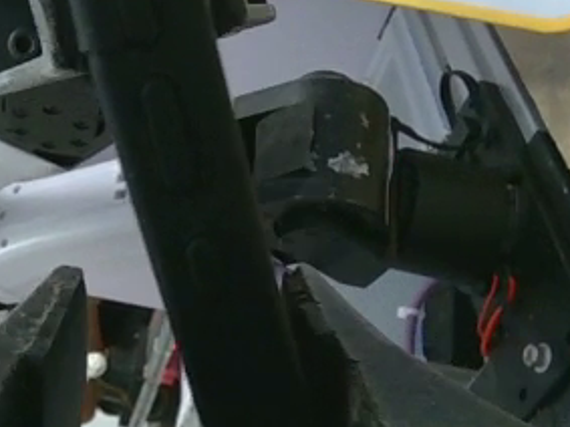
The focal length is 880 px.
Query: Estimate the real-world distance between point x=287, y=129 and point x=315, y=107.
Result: approx 0.016 metres
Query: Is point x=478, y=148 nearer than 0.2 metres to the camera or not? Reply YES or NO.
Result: NO
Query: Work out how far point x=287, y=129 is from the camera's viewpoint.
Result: Depth: 0.408 metres.
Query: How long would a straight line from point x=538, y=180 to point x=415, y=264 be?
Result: Estimated: 0.075 metres.
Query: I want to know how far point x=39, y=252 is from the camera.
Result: Somewhere near 0.477 metres.
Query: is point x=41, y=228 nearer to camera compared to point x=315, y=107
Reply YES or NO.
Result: NO
